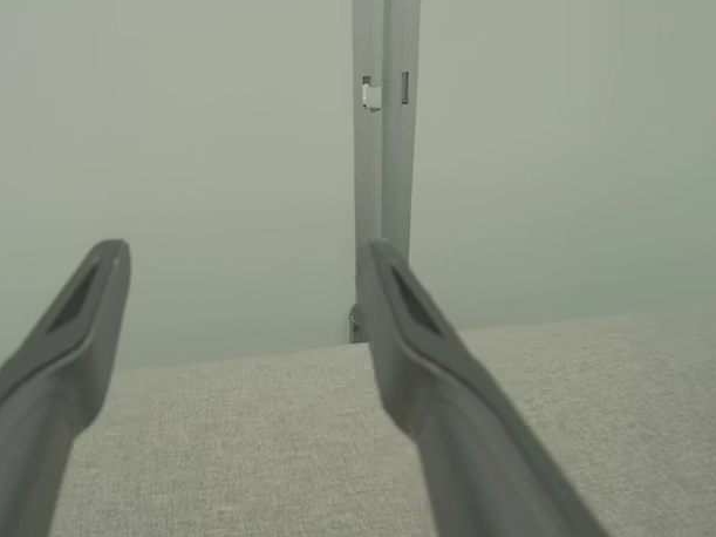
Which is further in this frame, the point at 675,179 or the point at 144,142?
the point at 675,179

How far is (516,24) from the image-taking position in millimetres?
637

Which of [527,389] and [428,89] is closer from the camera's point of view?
[527,389]

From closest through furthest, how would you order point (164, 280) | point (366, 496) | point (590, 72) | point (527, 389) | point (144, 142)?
point (366, 496) < point (527, 389) < point (144, 142) < point (164, 280) < point (590, 72)

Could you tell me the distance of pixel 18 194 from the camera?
1.786 feet

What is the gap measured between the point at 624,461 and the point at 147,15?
1.668 feet

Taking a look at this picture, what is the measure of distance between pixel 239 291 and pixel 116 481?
40.3 cm

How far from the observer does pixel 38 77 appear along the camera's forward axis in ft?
1.655

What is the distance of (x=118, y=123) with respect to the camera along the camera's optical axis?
54.6cm

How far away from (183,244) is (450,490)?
586 millimetres

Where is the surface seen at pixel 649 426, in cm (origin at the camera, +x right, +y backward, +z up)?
(14.3, -33.0, -7.8)

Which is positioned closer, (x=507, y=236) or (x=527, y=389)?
(x=527, y=389)

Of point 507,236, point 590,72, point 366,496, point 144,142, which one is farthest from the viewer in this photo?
point 507,236

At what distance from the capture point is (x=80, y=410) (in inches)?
3.03

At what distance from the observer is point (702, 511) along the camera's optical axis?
0.914 ft

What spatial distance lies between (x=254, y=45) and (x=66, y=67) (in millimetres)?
191

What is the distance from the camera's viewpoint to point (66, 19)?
49.1cm

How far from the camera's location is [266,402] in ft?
1.101

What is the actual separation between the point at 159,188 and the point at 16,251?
6.96 inches

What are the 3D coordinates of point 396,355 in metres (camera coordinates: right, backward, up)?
(0.005, -0.087, -0.012)

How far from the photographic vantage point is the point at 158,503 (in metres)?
0.260

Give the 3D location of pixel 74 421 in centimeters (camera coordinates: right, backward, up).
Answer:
(-4.0, -7.6, -2.2)

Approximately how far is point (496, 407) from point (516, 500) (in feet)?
0.042
